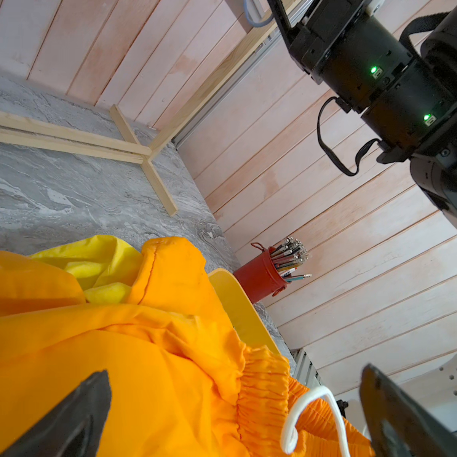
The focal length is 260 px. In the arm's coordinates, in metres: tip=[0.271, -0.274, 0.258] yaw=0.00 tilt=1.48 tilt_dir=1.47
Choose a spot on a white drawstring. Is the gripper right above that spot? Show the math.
White drawstring: at (290, 441)
Where the gripper would land: (117, 439)
Error right in the picture ≈ 0.091 m
Error up in the picture ≈ 0.012 m
Picture right, in the arm's axes = (cos(yaw), sin(yaw)) = (cos(0.00), sin(0.00)) = (1.000, 0.000)
Picture up, in the arm's axes = (-sin(yaw), cos(yaw)) = (0.000, 1.000)
Move = error right * picture right + error up * picture up = 0.091 * (1.000, 0.000) + 0.012 * (0.000, 1.000) = (0.091, 0.012) m
Goal = tip + move = (0.271, -0.274) + (0.091, 0.012) = (0.362, -0.262) m
Distance to move = sqrt(0.091^2 + 0.012^2) = 0.092 m
Lined up (within 0.02 m)? 0.092 >= 0.02, so no
